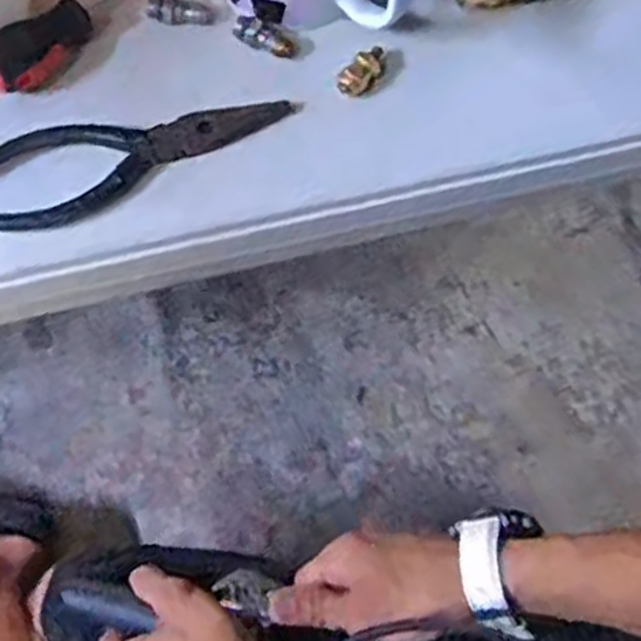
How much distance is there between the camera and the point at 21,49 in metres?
0.399

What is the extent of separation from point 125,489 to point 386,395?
0.355 metres

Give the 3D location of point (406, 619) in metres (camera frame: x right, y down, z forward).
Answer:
(0.045, 0.163, 0.497)

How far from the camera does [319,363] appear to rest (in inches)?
44.52

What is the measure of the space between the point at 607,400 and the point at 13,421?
76.4 cm

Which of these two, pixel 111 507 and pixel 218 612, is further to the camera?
pixel 111 507

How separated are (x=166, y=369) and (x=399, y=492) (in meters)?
0.333

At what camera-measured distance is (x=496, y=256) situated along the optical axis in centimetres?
117.2

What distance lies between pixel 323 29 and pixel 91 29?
12.3cm

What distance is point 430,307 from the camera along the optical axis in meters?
1.154

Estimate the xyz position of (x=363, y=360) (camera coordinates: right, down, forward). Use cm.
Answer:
(5.4, 5.1, 113.7)

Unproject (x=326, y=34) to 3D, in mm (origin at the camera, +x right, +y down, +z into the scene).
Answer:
(3, -152, 437)

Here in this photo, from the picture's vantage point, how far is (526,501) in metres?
1.107

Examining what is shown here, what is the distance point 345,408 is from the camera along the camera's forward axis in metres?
1.121

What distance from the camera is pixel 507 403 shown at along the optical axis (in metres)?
1.135

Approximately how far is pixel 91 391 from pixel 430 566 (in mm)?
687

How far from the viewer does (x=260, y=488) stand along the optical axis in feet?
3.548

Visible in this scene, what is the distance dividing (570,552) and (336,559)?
133mm

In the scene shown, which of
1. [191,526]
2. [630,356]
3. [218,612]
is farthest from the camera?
[630,356]

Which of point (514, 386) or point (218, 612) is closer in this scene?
point (218, 612)

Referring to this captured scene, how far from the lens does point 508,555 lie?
0.490 metres

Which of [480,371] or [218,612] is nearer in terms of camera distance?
[218,612]

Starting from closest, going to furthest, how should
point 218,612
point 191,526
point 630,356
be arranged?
point 218,612 < point 191,526 < point 630,356
